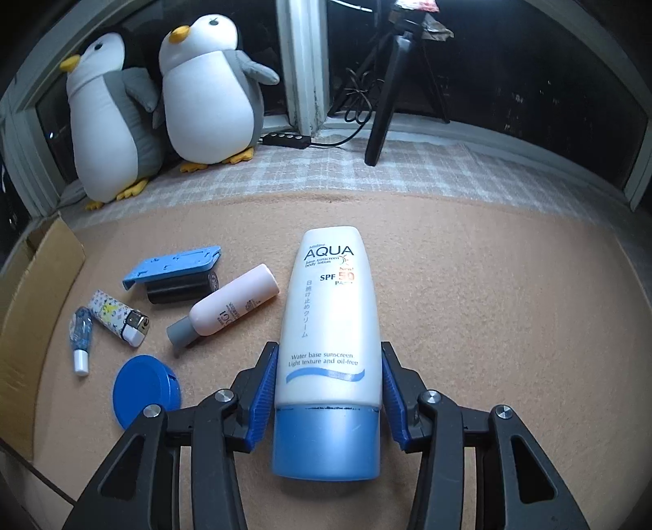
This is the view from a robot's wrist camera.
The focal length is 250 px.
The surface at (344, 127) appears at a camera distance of 12 inches.
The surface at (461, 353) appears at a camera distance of 5 inches.
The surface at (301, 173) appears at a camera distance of 9 inches.
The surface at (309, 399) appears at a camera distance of 3 inches.
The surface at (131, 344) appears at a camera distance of 5 inches.
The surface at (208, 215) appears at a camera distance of 8 inches.
